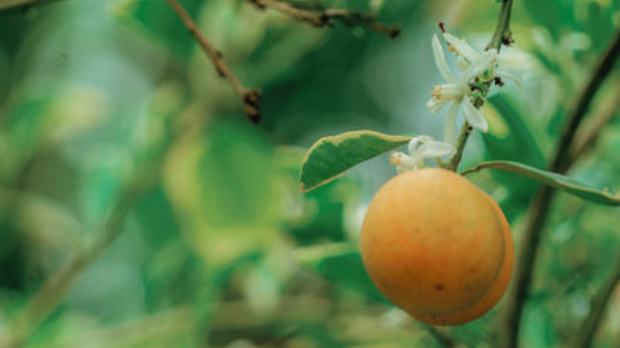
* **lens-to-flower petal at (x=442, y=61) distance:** 16in
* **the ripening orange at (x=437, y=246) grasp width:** 2in
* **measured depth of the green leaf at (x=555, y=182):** 15in
